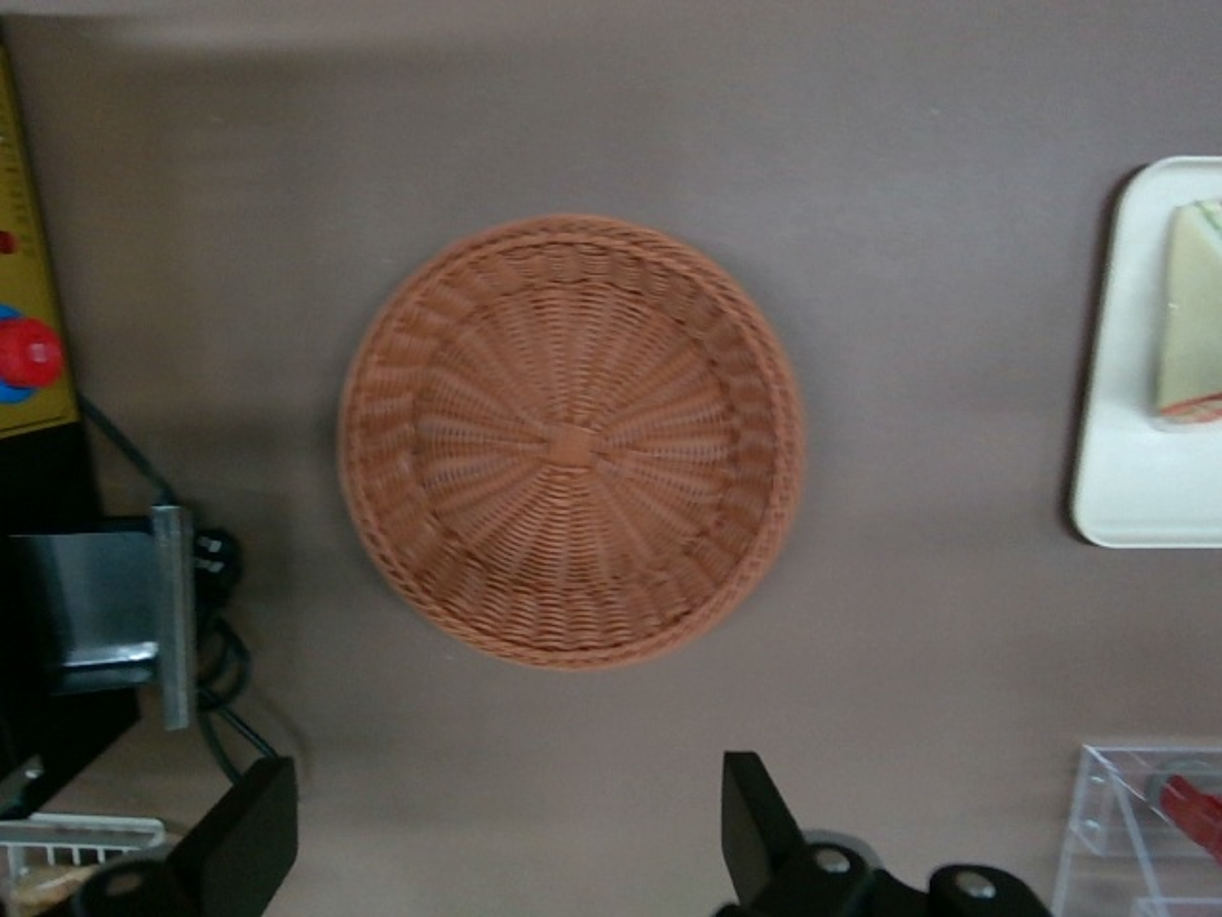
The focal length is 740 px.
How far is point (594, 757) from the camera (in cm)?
57.8
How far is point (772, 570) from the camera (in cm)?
54.4
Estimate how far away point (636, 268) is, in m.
0.455
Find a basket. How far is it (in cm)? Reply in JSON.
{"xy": [569, 436], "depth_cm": 50.7}
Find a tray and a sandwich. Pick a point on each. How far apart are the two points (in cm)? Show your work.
Tray: pixel (1137, 501), depth ≈ 53.3 cm
Sandwich: pixel (1190, 316), depth ≈ 50.3 cm
Gap in the image plane ≈ 12.9 cm
Depth gap = 53.3 - 50.3 = 3.0 cm
Straight-line distance = √(gap in the image plane² + depth gap²) = √(12.9² + 3.0²) = 13.2 cm
